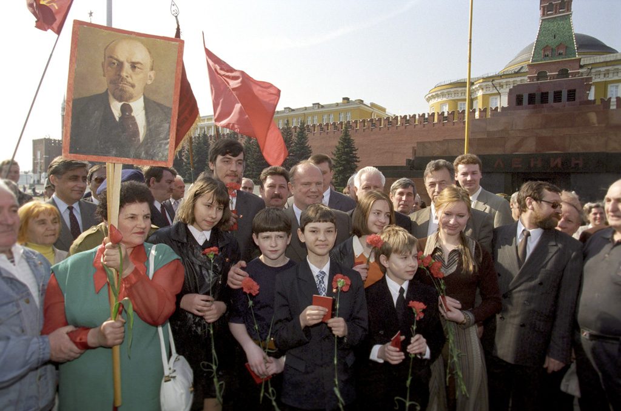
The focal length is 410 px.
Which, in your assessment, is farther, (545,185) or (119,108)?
(545,185)

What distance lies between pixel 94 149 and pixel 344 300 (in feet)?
5.20

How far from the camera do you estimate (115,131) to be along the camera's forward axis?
2.18 m

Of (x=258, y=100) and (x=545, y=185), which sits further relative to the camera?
(x=258, y=100)

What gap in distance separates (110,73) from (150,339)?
1.41m

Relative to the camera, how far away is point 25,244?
2.73 meters

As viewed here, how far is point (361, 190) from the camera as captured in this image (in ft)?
13.6

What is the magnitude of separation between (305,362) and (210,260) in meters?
0.88

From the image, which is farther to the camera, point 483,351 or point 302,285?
point 483,351

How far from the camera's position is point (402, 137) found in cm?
3181

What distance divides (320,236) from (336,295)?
1.22 feet

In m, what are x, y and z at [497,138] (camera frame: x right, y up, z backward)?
(6.58, 2.36, -14.48)

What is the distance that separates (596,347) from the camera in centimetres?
240

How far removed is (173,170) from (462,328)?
4246 millimetres

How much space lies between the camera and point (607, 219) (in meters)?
2.46

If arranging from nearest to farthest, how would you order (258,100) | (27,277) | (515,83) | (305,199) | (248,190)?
(27,277) → (305,199) → (258,100) → (248,190) → (515,83)

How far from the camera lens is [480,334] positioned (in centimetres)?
294

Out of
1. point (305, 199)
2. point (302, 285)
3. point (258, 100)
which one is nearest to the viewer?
point (302, 285)

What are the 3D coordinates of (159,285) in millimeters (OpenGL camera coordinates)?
(-768, -408, -2090)

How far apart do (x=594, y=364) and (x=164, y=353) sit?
2451 millimetres

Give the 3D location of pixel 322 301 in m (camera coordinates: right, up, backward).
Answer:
(0.06, -0.49, -2.12)

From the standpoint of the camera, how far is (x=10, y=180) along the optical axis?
7.71ft

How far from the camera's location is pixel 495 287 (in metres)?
2.80
